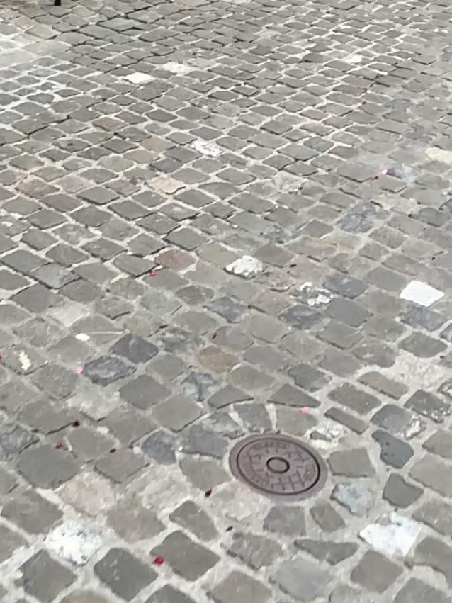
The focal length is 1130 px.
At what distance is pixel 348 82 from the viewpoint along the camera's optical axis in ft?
13.6

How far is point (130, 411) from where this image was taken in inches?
93.0

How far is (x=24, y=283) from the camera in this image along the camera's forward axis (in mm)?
2744

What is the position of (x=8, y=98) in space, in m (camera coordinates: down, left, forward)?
(-0.69, 0.74, 3.76)

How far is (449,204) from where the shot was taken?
10.9 ft

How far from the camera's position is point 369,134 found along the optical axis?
3732mm

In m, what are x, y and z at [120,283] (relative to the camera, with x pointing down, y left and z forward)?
(-0.04, 0.26, 2.79)

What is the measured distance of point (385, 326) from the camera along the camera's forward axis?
107 inches

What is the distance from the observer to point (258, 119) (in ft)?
12.4

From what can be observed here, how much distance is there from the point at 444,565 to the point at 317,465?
319mm

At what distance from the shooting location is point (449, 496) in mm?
2219

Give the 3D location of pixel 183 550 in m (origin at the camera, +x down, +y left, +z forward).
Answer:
(0.43, 0.08, 2.04)

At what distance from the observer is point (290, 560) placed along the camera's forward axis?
6.70 ft
